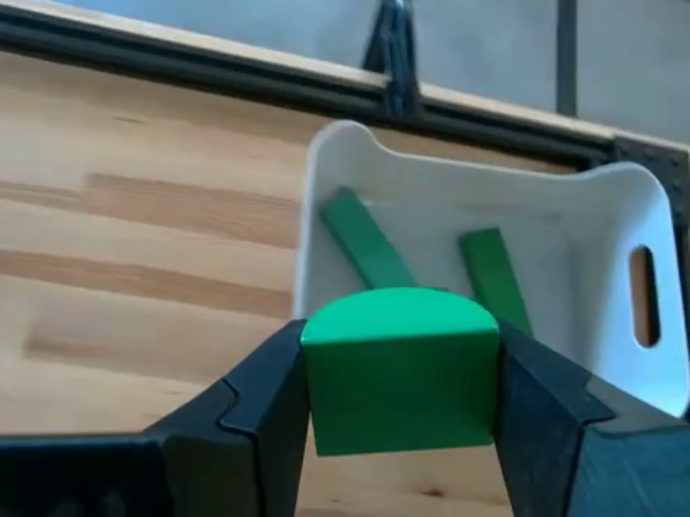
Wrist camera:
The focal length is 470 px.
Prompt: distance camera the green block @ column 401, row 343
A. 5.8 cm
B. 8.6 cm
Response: B

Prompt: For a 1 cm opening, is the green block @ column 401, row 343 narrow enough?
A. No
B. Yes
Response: A

